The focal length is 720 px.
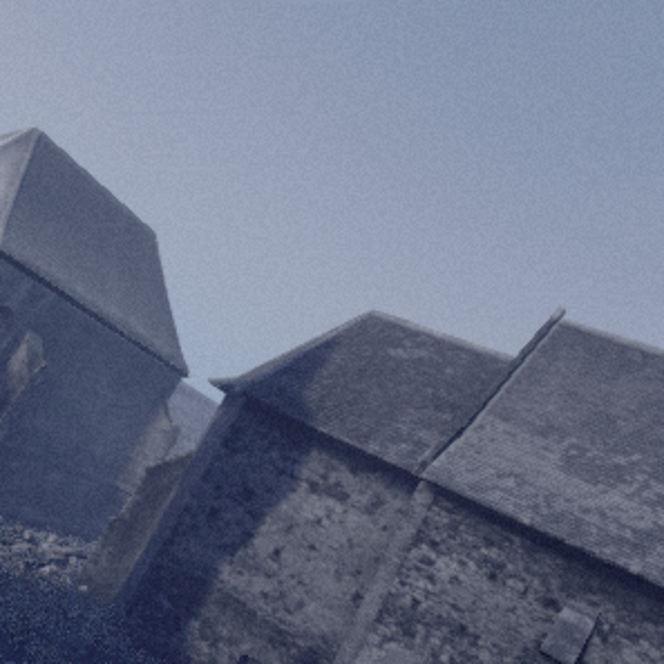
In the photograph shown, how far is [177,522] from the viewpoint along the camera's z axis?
1970 centimetres

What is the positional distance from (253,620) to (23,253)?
13.7 metres

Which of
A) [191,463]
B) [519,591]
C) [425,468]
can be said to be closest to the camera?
[519,591]

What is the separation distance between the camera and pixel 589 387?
18417 millimetres

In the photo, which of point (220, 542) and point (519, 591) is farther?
point (220, 542)

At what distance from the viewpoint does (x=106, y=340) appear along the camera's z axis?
27265mm

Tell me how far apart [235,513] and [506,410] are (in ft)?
24.9

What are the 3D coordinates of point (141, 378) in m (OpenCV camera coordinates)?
(-7.31, 1.93, 29.19)

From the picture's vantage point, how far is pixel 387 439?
1806cm

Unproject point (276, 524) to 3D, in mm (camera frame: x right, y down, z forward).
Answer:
(-1329, 4963, 18445)

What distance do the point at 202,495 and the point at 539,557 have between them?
930 centimetres

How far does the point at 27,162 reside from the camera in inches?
999

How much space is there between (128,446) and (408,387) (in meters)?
14.3

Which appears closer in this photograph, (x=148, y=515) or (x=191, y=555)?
(x=191, y=555)

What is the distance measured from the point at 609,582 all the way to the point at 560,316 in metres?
8.96

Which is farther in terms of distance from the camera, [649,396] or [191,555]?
[191,555]

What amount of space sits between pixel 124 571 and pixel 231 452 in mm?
5561

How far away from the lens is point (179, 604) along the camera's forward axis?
60.9 ft

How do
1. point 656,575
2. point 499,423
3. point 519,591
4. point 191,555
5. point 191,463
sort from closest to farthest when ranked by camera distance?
point 656,575 < point 519,591 < point 499,423 < point 191,555 < point 191,463

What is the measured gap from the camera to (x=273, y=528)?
18.4 meters

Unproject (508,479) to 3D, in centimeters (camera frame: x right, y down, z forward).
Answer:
(413, 343, 1606)

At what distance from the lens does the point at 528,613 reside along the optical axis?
14.4 meters

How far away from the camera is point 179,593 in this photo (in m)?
18.7
